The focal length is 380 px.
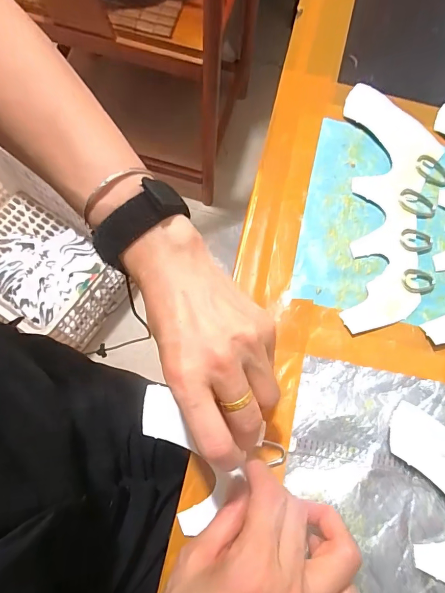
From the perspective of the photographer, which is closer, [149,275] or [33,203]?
[149,275]

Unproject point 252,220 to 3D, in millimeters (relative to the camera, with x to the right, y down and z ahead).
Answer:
(25, -59, 326)

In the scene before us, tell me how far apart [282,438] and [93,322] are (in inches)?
30.93

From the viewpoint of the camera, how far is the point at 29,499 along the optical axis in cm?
23.2

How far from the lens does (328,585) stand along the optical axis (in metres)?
0.180

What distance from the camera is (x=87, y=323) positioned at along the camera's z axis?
0.935 m

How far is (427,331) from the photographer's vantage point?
11.55 inches

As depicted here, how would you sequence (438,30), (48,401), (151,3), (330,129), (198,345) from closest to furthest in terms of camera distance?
(198,345)
(48,401)
(330,129)
(438,30)
(151,3)

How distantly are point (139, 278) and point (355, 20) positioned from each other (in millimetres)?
340

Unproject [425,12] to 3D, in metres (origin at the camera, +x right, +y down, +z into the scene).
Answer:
(0.205, -0.280, 0.429)

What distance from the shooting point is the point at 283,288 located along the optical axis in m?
0.306

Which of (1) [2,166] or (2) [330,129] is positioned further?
(1) [2,166]

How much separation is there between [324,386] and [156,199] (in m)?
0.175

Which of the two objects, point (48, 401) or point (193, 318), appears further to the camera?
point (48, 401)

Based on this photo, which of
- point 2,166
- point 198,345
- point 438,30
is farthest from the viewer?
point 2,166

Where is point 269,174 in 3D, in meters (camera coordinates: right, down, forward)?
(0.040, -0.098, 0.338)

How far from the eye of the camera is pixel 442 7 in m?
0.428

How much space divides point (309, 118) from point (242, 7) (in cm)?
84.8

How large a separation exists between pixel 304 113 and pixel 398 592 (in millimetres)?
383

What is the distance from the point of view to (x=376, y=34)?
1.336ft

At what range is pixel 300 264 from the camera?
313 mm

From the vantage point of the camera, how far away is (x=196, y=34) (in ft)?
2.564

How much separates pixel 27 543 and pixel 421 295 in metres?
0.331
